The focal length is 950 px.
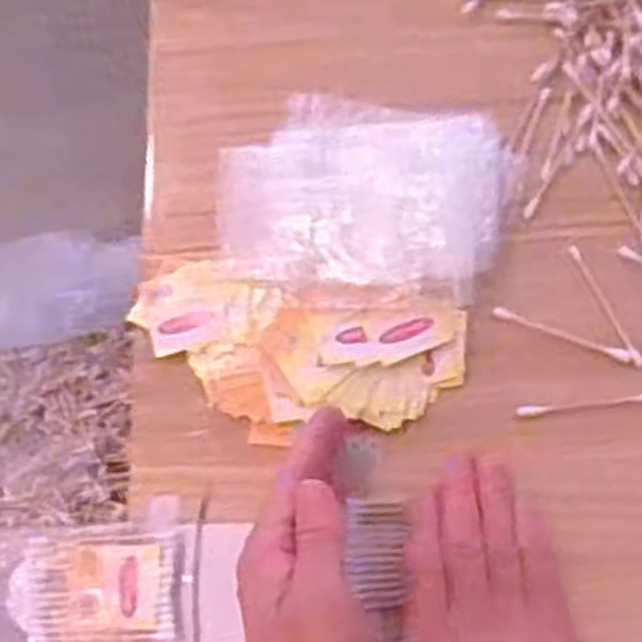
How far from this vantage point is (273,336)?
47.6 cm

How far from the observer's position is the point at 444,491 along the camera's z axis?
44.0 centimetres

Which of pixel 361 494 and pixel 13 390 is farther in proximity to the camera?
pixel 13 390

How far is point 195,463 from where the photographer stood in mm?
460

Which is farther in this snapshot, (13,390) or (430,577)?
(13,390)

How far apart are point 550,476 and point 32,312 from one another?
529mm

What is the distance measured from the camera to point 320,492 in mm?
388

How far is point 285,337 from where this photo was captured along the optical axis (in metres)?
0.47

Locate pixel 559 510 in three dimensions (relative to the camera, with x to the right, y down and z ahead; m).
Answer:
(0.113, 0.089, 0.433)

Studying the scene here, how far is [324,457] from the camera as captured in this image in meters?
0.41

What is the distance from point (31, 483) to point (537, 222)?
0.56 metres

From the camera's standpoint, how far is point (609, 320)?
0.47m

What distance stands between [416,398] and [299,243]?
0.10 meters

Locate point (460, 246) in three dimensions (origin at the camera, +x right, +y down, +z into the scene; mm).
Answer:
(67, -34, 463)

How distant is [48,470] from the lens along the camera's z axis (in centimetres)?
86.7

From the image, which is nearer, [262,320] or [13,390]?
[262,320]

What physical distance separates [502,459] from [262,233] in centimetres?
16.3

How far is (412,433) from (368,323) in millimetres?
58

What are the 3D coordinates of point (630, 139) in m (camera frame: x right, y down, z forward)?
(0.158, -0.091, 0.499)

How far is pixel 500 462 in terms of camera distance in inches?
17.48

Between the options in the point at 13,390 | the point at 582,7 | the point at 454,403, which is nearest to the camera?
the point at 454,403

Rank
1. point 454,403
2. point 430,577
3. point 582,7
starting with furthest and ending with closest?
point 582,7 → point 454,403 → point 430,577

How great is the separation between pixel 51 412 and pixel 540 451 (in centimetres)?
58.0
